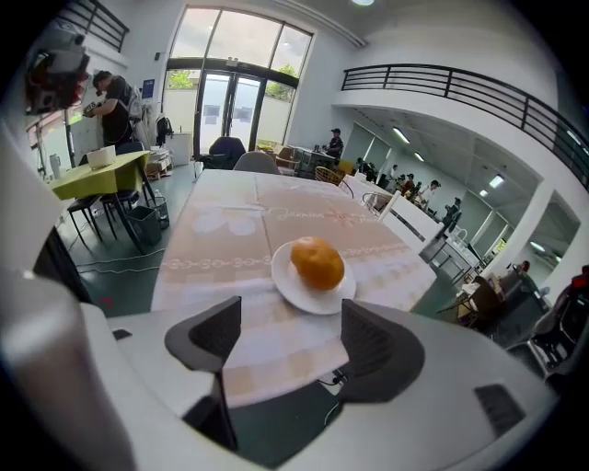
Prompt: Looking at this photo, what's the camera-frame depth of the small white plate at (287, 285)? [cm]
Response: ~20.0 centimeters

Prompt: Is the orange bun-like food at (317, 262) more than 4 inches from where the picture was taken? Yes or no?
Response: yes

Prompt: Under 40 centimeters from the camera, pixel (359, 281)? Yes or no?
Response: yes

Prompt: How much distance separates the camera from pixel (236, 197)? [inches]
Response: ~15.3 inches

